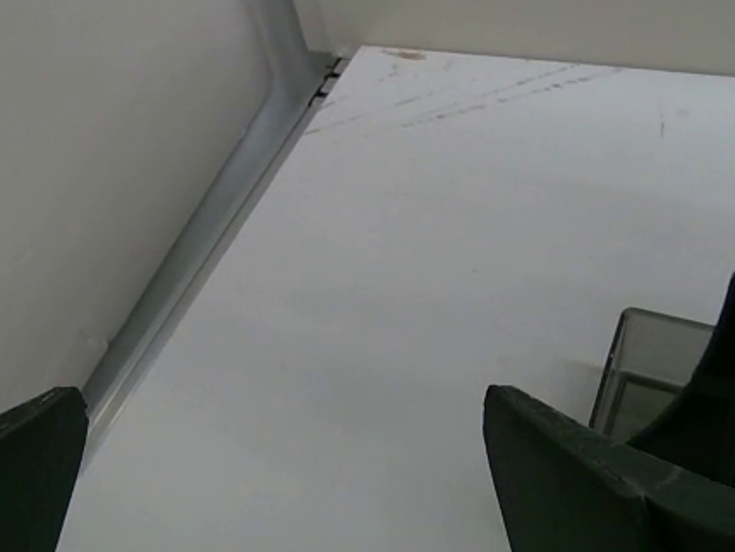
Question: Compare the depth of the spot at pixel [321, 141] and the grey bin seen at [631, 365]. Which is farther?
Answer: the spot at pixel [321, 141]

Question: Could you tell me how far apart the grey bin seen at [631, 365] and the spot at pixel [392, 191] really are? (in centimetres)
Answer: ~23.6 centimetres

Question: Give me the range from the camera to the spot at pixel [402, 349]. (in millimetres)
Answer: ~471 millimetres

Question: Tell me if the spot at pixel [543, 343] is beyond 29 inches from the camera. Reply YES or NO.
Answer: NO

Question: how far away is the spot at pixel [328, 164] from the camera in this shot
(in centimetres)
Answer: ~60.0 centimetres

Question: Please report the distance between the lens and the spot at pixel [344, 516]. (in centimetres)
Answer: ~40.6 centimetres

